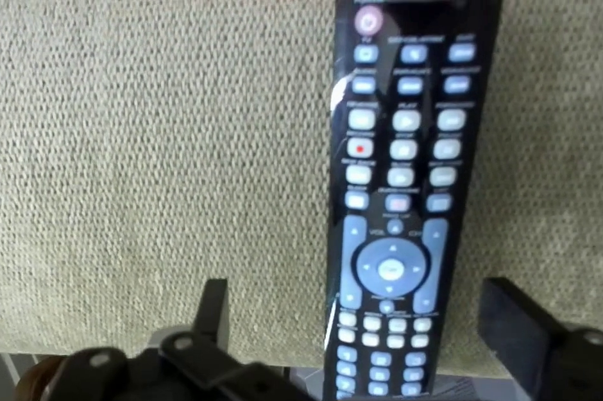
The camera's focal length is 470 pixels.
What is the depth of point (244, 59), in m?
0.187
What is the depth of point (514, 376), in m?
0.140
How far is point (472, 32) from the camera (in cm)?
13.1
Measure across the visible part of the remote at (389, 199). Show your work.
True size ~ 4.4 cm
Endpoints: (330, 196), (464, 203)
Apparent size = sqrt((464 - 330)**2 + (203 - 196)**2) = 134 px
